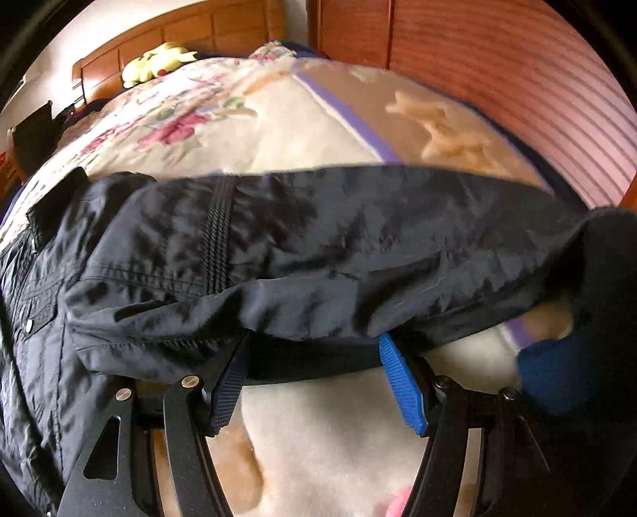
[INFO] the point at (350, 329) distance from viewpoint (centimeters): 10.6
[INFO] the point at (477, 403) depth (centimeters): 6.1
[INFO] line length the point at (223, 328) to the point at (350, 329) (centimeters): 5.7
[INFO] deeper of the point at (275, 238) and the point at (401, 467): point at (275, 238)
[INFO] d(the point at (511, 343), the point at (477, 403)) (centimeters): 7.3
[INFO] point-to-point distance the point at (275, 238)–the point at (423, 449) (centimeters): 13.2
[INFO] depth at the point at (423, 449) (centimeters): 8.6
